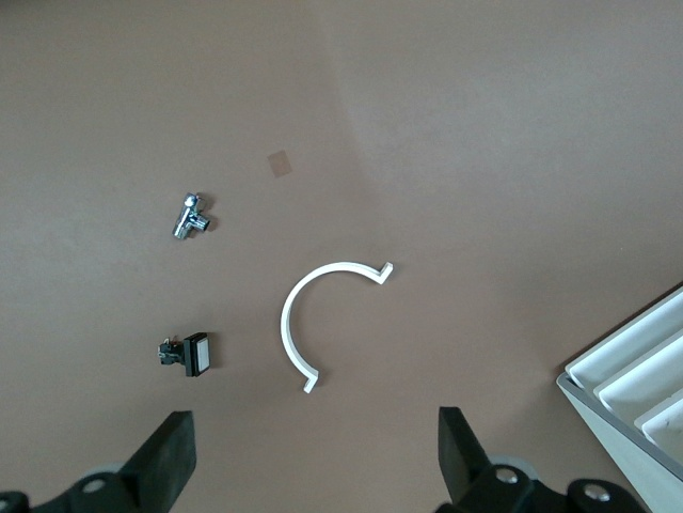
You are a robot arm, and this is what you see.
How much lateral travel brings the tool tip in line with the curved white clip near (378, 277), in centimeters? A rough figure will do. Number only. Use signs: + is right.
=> +5
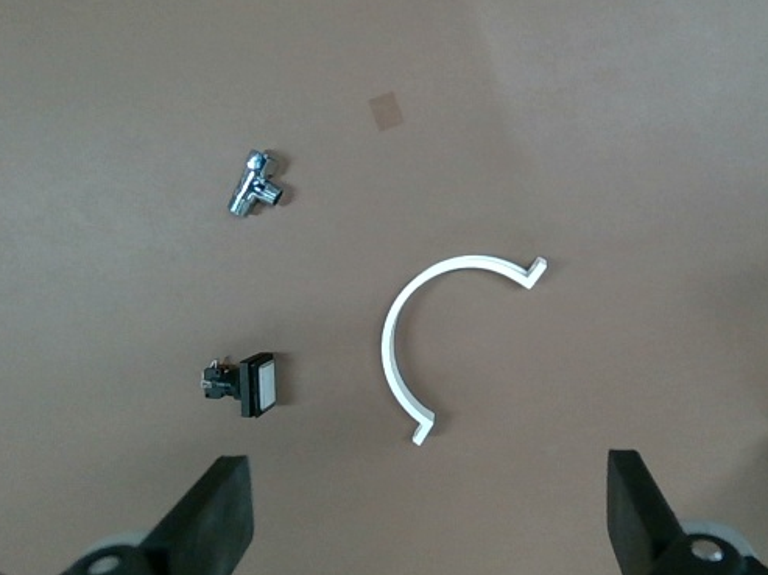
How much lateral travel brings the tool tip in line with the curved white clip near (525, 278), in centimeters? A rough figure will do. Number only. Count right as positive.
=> +6
